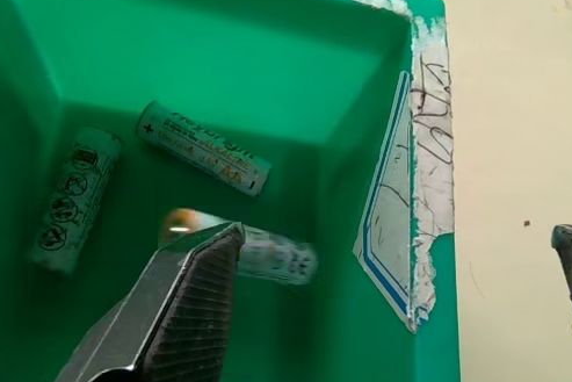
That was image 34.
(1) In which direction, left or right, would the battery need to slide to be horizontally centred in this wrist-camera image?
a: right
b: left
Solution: a: right
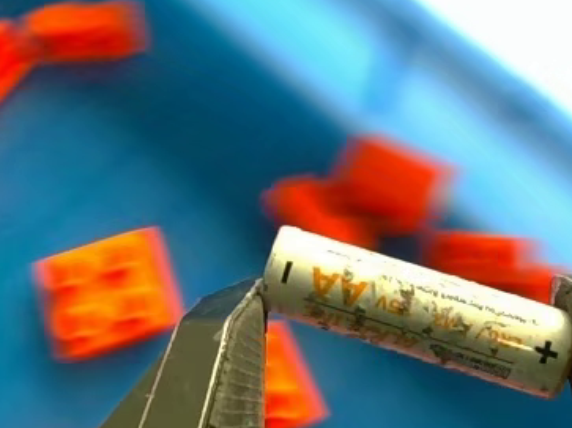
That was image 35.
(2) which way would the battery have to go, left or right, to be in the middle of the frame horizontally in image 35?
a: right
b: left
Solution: b: left
